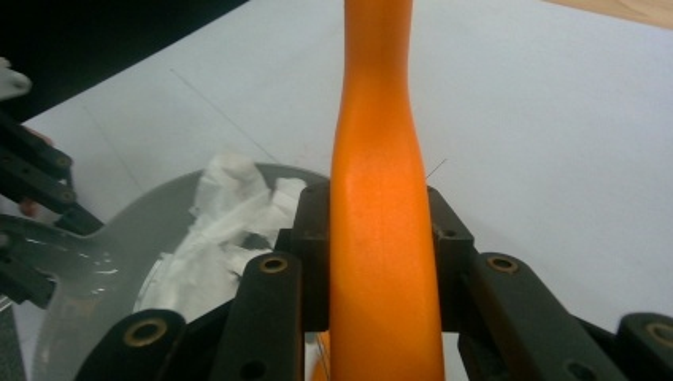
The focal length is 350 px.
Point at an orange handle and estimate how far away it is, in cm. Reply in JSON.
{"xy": [384, 302], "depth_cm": 7.0}
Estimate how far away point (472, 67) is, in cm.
29.0
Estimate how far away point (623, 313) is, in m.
0.166
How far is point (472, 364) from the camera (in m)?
0.070
